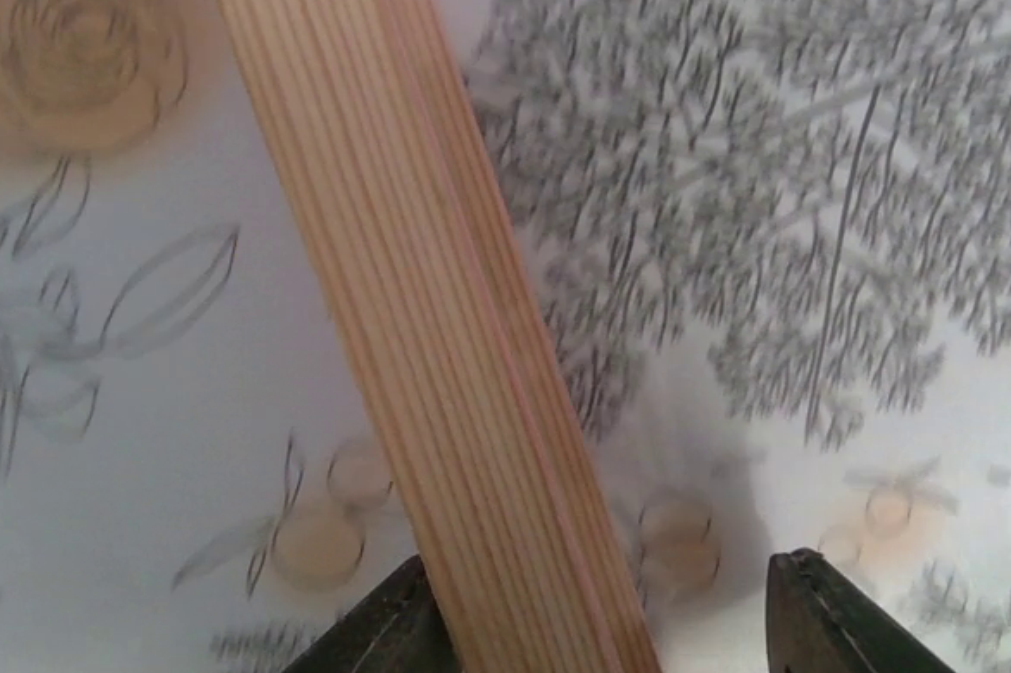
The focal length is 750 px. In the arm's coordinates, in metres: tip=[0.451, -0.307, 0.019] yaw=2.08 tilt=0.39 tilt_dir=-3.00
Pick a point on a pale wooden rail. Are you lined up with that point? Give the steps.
Pale wooden rail: at (340, 45)
Spot straight below the gripper: (614, 590)
Error right in the picture: about -0.029 m
Error up in the picture: about 0.065 m
Picture right, in the arm's axes = (cos(yaw), sin(yaw)) = (cos(2.08), sin(2.08)) = (-0.487, 0.873)
Picture up, in the arm's axes = (-sin(yaw), cos(yaw)) = (-0.873, -0.487)
Move = error right * picture right + error up * picture up = -0.029 * (-0.487, 0.873) + 0.065 * (-0.873, -0.487) = (-0.043, -0.057) m
Goal = tip + move = (0.451, -0.307) + (-0.043, -0.057) = (0.408, -0.364) m
Length of the move = sqrt((-0.043)^2 + (-0.057)^2) = 0.071 m
Lined up (within 0.02 m)? 0.071 >= 0.02, so no
